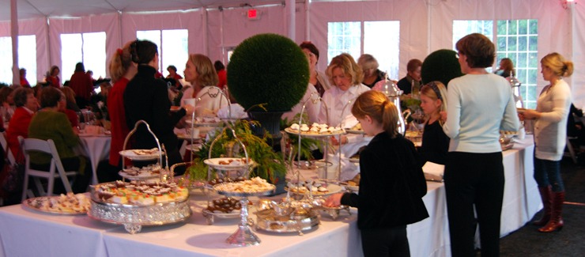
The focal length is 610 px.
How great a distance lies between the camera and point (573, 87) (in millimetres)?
9453

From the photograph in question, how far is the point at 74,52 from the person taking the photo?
14578 millimetres

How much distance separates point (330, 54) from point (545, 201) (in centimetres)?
728

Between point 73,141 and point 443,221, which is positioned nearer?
point 443,221

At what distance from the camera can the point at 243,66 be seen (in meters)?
2.66

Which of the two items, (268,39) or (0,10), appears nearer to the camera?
(268,39)

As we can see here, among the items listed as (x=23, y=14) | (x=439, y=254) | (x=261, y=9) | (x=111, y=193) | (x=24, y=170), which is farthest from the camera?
(x=23, y=14)

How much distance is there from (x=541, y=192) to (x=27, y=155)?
3784mm

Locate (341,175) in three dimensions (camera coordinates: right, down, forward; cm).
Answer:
(24, 24, 303)

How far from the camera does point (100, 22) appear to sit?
45.4 ft

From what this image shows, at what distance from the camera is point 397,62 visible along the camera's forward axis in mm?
10859

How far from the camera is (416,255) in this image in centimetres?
286

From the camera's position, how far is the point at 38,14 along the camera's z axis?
1446 centimetres

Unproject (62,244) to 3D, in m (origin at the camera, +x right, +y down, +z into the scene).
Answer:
(-0.85, 0.43, 2.25)

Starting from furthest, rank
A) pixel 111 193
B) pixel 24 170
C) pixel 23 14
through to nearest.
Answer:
pixel 23 14, pixel 24 170, pixel 111 193

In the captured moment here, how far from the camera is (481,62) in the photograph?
286 cm

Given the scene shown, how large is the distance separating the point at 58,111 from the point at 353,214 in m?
3.32

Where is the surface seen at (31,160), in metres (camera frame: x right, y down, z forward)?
(-1.95, 0.24, 4.54)

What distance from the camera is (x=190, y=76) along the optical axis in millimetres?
4195

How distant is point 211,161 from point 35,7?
13.1 m

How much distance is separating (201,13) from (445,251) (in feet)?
33.2

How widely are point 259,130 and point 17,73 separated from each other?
7.87 meters
